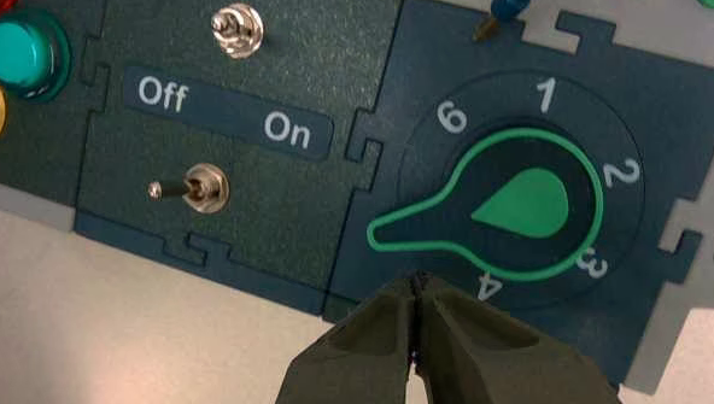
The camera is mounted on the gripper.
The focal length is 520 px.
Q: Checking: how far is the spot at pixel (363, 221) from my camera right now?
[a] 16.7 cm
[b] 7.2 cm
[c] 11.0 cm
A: a
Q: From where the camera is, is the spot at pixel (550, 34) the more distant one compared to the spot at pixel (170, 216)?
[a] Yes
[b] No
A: b
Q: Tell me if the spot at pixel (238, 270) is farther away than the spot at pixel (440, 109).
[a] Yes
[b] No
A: a
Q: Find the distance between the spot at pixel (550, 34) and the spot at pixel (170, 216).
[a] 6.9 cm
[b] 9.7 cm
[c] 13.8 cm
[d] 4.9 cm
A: c
